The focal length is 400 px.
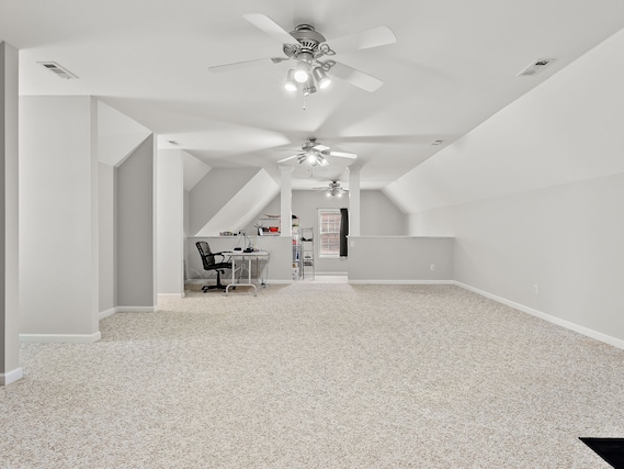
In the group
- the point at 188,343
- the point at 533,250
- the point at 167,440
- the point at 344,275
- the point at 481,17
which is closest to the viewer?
the point at 167,440

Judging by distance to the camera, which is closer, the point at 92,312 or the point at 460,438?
the point at 460,438

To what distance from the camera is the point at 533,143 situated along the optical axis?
4.67 m

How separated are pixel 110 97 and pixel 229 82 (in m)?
1.40

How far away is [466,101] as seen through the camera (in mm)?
4402

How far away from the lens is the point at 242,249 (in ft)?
26.2

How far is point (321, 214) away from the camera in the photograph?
41.9 feet

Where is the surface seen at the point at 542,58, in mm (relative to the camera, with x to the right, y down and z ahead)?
(1888, -1438, 3280)

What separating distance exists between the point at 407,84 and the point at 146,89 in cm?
262

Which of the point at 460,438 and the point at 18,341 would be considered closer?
the point at 460,438

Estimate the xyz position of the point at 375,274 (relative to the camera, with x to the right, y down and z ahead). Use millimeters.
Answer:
(1367, 851, 8592)

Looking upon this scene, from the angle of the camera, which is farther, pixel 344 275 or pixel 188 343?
pixel 344 275

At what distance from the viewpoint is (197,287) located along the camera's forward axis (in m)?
8.08

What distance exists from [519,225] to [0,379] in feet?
19.7

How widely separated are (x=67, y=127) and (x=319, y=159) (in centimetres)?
356

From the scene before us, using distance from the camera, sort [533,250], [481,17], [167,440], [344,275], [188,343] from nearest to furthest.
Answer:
[167,440] < [481,17] < [188,343] < [533,250] < [344,275]

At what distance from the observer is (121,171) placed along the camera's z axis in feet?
18.0

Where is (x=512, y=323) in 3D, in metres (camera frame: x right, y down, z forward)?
(2.40, 1.06, 4.79)

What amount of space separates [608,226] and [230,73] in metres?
3.94

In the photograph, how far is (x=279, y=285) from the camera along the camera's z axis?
27.3ft

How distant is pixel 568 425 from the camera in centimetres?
225

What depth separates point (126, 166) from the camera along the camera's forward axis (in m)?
5.49

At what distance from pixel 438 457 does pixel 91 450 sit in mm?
1719
